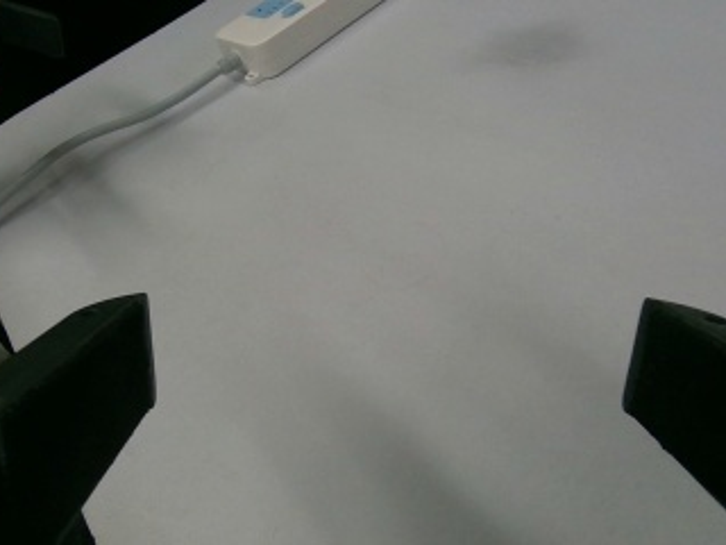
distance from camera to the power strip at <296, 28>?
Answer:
about 36.6 centimeters
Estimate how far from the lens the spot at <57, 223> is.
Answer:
about 33.0 centimeters
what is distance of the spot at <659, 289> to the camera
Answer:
about 18.5 centimeters
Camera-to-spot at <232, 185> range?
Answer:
about 30.1 centimeters
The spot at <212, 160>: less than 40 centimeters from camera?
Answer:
yep
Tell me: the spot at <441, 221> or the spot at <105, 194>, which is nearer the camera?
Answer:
the spot at <441, 221>
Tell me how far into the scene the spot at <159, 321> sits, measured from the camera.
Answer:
about 24.5 centimeters
